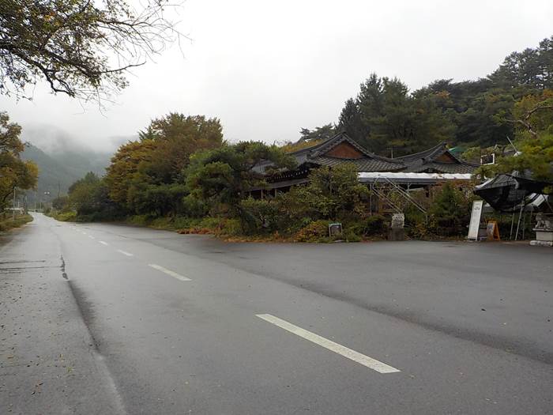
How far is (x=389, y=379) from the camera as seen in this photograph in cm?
329

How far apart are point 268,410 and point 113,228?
32.6 m

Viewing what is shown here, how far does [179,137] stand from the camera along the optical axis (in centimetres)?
4038

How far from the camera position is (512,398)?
296cm

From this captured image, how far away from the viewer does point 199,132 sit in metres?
43.8

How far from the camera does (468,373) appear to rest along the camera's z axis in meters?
3.44

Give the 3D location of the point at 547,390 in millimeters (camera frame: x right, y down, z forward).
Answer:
(1939, 1313, 3094)

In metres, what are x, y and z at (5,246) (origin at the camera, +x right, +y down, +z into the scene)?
(-10.63, 1.52, 16.95)

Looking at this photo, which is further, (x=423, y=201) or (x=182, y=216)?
(x=182, y=216)

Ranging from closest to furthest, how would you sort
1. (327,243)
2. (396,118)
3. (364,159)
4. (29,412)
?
(29,412) < (327,243) < (364,159) < (396,118)

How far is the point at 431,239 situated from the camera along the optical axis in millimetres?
18359

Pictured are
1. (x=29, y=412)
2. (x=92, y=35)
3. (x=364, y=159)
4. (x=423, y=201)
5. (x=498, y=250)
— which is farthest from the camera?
(x=364, y=159)

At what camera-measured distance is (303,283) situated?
306 inches

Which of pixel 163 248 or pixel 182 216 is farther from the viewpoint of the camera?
pixel 182 216

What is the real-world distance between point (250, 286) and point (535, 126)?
27884mm

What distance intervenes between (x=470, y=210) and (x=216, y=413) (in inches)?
739

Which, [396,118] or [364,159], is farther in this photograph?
[396,118]

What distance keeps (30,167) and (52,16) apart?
40314 millimetres

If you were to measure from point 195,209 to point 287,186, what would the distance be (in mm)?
8907

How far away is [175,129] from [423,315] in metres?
40.5

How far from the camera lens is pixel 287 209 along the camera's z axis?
757 inches

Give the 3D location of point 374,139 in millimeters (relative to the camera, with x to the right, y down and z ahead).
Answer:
(10345, -7146, 45406)

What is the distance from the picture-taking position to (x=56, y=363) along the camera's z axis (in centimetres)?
374
